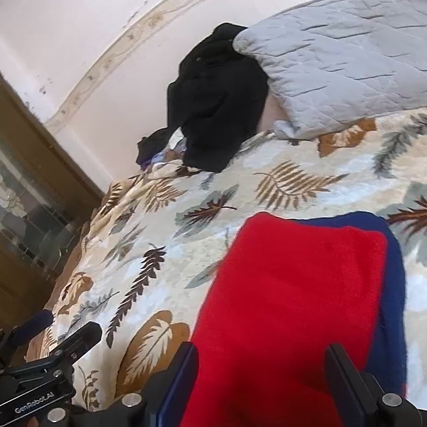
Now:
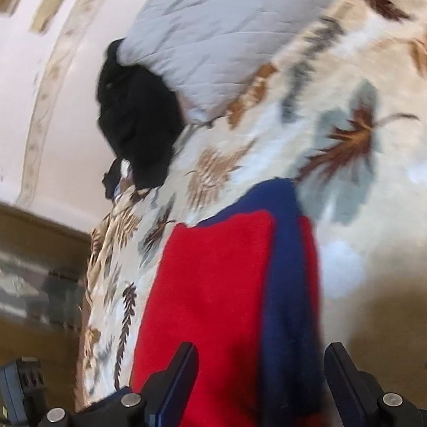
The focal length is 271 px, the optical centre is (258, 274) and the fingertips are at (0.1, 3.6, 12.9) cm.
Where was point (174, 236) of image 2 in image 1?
[261, 220]
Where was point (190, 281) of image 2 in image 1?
[283, 263]
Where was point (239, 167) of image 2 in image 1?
[326, 191]
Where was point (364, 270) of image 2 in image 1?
out of view
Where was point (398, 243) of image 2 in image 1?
out of view
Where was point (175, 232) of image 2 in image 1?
[261, 217]
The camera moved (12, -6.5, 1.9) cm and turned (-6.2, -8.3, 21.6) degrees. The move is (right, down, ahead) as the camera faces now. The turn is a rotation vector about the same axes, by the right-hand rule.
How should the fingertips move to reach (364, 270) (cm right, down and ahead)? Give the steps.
Same point in image 1: out of view, so can't triangulate
Depth ≈ 16.3 cm
Right of the camera ≈ 6.8 cm
Down from the camera ≈ -0.2 cm
From the fingertips = (right, down, depth) - fingertips = (6.8, -0.2, 16.3) - (0.1, 3.6, 12.9) = (6.7, -3.8, 3.4) cm
Between the fingers? no
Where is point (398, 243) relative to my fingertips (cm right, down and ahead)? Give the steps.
Same point in image 1: out of view, so can't triangulate
Depth ≈ 14.9 cm
Right of the camera ≈ 8.6 cm
Down from the camera ≈ -1.9 cm
From the fingertips = (right, down, depth) - fingertips = (8.6, -1.9, 14.9) - (0.1, 3.6, 12.9) = (8.5, -5.5, 2.0) cm
Between the fingers? no
